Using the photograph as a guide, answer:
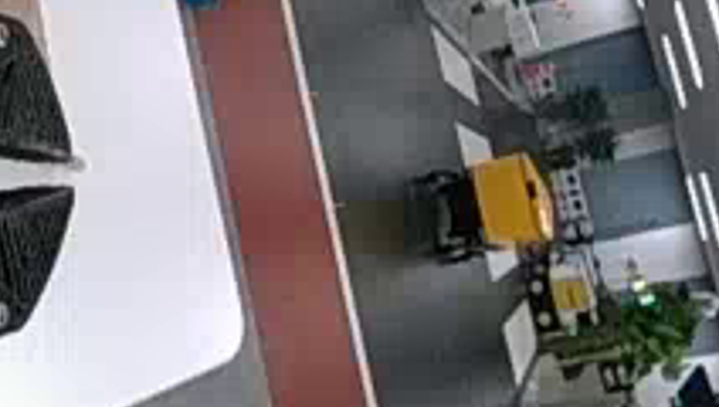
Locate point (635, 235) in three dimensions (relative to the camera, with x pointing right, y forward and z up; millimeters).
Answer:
(5081, 13909, -584)

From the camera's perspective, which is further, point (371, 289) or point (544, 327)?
point (544, 327)

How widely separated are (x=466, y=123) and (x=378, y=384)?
4546 millimetres

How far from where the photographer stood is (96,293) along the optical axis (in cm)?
45.9

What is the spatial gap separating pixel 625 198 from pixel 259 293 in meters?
12.516

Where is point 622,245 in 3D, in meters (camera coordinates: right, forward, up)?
(4.863, 14.003, -0.777)

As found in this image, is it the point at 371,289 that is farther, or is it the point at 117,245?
the point at 371,289

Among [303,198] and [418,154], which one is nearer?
[303,198]

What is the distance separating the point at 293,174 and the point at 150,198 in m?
2.423

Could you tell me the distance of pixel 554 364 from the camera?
28.058 feet

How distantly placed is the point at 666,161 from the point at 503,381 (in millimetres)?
8897

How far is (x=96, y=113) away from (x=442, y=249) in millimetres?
4610

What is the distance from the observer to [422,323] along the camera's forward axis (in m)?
4.287

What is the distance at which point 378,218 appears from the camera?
12.971ft

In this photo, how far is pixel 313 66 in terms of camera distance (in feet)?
11.532

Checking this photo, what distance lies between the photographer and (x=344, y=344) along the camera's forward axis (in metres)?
3.063

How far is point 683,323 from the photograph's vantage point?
880.9 cm

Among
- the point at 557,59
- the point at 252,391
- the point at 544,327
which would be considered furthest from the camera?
the point at 557,59

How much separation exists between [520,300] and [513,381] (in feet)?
5.118

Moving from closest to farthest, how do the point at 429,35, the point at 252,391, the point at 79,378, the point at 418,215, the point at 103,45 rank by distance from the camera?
the point at 79,378 → the point at 103,45 → the point at 252,391 → the point at 418,215 → the point at 429,35

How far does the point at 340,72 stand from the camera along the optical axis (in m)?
3.929

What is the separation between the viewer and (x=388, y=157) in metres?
4.442

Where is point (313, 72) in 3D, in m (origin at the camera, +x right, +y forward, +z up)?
(-0.223, 3.489, 0.624)
